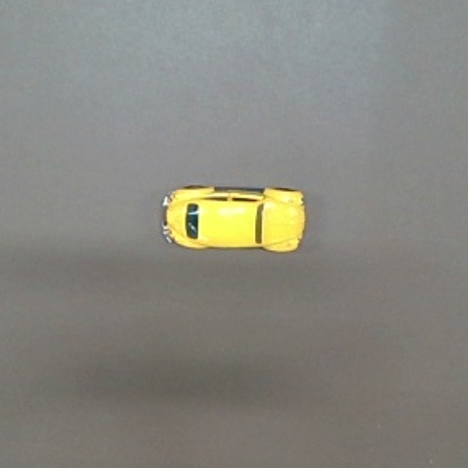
Across, is the yellow beetle car at (x=205, y=218) bigger than 9 centimetres? Yes or no? Answer: No.
Please estimate the real-world length of the yellow beetle car at (x=205, y=218), taking its longest visible dimension. (in centimeters) A rough figure will do. Answer: 11 centimetres.
What's the camera depth reading for the yellow beetle car at (x=205, y=218)? (in centimeters) A rough figure will do. Answer: 47 centimetres.
